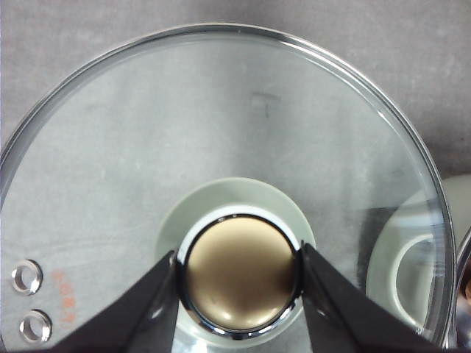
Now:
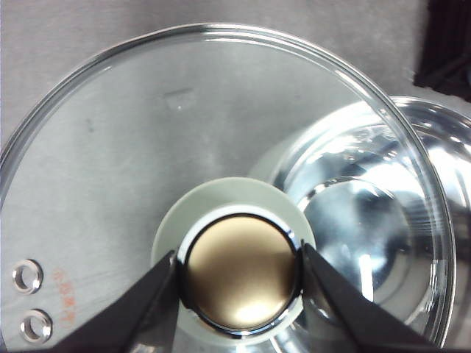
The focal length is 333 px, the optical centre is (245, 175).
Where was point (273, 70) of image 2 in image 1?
[446, 107]
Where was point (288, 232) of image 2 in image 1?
moved
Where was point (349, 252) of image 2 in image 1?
out of view
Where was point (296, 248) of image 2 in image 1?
on the gripper
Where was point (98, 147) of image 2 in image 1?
[269, 132]
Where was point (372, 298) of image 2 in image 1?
out of view
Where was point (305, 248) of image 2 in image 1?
on the gripper
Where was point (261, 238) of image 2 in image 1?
moved
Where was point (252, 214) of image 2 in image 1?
moved
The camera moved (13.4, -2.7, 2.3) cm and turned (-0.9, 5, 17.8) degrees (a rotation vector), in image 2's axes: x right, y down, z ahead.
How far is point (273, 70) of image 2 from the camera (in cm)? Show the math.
Same point in image 1: (446, 107)
Lens distortion: small
Corrected for the turn = (446, 107) rotated by (0.9, -5, -17.8) degrees = (380, 53)
Shift in x = 380 - 273 = 107 px
Pixels from centre = 380 - 245 = 135 px
Depth = (focal length * move right - pixels from centre * move ahead) / shift = (333 * 13.4 - 135 * 2.3) / 107 = (4462.2 - 310.5) / 107 = 4151.7 / 107 = 38.8 cm
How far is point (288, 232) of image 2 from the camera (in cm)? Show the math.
Same point in image 1: it moved, so can't triangulate
Depth by eye ≈ 10.5 cm
